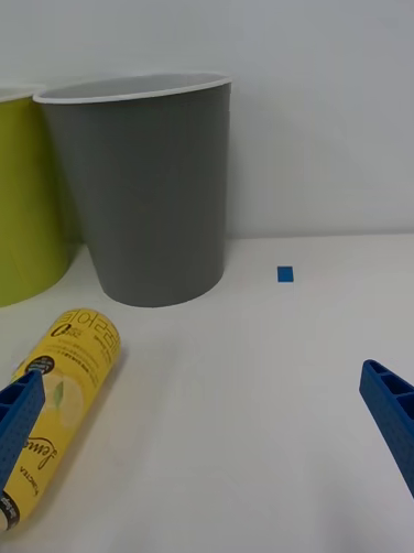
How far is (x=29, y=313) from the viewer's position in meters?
0.497

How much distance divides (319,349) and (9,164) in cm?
36.1

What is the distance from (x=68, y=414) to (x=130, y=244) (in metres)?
0.189

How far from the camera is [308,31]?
19.44 inches

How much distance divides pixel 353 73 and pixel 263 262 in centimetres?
25.7

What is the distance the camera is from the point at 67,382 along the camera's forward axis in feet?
1.038

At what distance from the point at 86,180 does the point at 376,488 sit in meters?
0.344

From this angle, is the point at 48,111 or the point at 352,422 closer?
the point at 352,422

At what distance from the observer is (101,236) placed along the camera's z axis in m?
0.450

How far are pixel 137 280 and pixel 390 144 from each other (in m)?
0.371

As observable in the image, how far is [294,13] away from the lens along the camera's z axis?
485 mm

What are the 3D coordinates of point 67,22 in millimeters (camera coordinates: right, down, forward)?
(-169, -308, 503)

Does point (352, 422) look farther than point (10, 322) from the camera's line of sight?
No

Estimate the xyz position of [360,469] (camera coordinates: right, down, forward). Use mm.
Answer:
(105, 132, 302)

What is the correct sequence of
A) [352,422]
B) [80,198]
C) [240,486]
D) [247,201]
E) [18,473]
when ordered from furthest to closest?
[247,201] → [80,198] → [352,422] → [240,486] → [18,473]

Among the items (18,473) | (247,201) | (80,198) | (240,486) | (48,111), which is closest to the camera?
(18,473)

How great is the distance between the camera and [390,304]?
465 mm

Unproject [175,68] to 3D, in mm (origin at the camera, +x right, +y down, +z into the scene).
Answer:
(-39, -258, 524)

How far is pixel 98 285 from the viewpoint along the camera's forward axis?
0.541 m

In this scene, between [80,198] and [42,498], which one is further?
[80,198]

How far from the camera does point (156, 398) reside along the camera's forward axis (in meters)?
0.371

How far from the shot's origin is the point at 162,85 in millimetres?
521

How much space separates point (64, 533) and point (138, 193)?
0.275 meters
